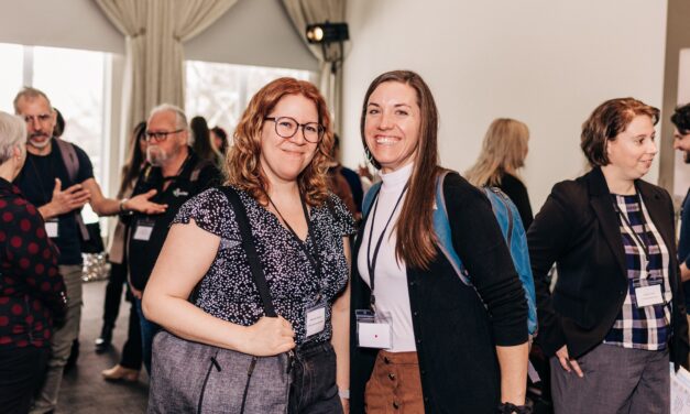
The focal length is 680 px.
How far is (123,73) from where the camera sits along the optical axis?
312 inches

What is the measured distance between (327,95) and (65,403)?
19.7 feet

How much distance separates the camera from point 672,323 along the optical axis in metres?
2.37

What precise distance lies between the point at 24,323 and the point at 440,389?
1551 millimetres

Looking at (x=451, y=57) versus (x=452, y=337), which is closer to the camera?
(x=452, y=337)

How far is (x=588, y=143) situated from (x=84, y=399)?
320 centimetres

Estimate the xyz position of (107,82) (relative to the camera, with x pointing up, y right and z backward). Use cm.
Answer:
(146, -277, -795)

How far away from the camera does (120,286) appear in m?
5.08

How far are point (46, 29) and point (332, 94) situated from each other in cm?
356

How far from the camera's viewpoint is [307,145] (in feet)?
5.96

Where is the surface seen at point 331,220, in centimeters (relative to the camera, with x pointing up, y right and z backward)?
(-4, -4, -195)

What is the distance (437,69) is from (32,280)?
542 cm

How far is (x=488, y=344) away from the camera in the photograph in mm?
1780

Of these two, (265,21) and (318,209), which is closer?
(318,209)

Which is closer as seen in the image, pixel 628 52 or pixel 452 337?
pixel 452 337

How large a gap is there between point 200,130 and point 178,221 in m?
3.34

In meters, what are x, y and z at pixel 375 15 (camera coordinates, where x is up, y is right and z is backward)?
(2.34, 0.38, -8.37)

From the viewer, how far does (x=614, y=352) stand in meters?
2.32

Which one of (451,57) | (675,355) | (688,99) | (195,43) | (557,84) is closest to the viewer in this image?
(675,355)

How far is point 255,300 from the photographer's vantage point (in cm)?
168

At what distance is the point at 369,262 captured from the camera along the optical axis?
6.21 ft

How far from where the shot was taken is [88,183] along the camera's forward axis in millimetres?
3855

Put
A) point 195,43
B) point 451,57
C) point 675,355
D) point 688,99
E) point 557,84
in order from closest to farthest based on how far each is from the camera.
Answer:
point 675,355
point 688,99
point 557,84
point 451,57
point 195,43
